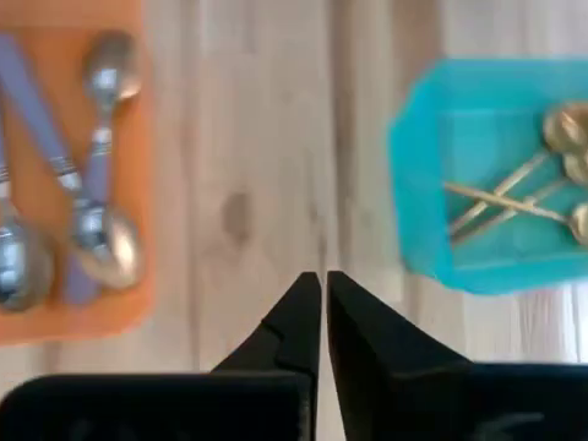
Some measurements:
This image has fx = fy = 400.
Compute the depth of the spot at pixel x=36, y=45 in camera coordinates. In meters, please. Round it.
about 0.23 meters
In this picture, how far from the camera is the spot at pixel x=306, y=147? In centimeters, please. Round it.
about 26 centimeters
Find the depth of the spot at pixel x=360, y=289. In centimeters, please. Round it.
about 9 centimeters
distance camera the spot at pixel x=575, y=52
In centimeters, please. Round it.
about 32 centimeters
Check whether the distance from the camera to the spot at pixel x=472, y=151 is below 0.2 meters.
no
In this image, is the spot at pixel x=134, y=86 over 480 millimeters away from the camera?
no
